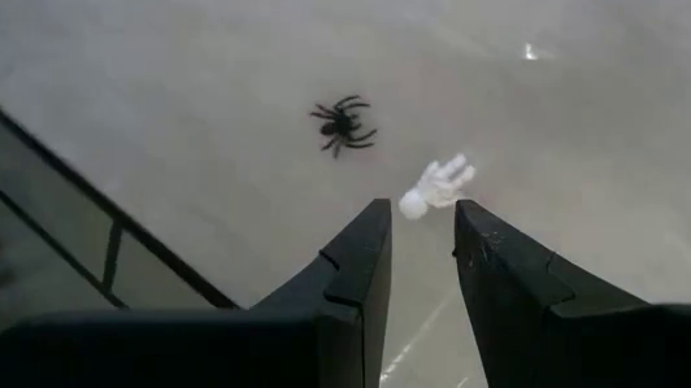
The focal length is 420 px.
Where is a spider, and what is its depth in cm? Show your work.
Pixel: (340, 126)
Edges: (337, 102), (351, 146)
Size in pixels = sqrt((351 - 337)^2 + (146 - 102)^2) = 46 px
Physical size ≈ 2.1 cm
Distance = focal length * physical size / size in pixels = 420 * 2.1 / 46 = 19.2 cm
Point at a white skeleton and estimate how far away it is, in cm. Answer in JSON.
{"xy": [437, 191], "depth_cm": 18.0}
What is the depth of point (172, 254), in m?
0.28
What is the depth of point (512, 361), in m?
0.07
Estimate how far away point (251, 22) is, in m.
0.20
